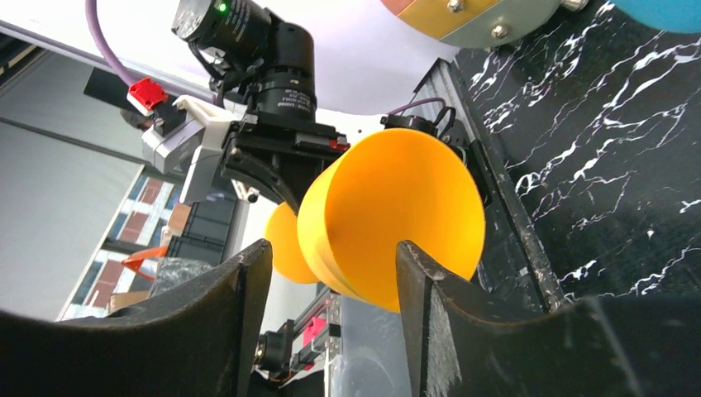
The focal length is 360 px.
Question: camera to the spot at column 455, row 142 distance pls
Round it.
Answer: The camera is 61 cm from the spot at column 455, row 142.

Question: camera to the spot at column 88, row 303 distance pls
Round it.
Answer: The camera is 243 cm from the spot at column 88, row 303.

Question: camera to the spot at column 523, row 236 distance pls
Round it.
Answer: The camera is 44 cm from the spot at column 523, row 236.

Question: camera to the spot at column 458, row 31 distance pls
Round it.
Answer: The camera is 53 cm from the spot at column 458, row 31.

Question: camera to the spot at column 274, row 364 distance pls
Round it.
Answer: The camera is 102 cm from the spot at column 274, row 364.

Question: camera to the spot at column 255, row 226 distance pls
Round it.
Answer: The camera is 262 cm from the spot at column 255, row 226.

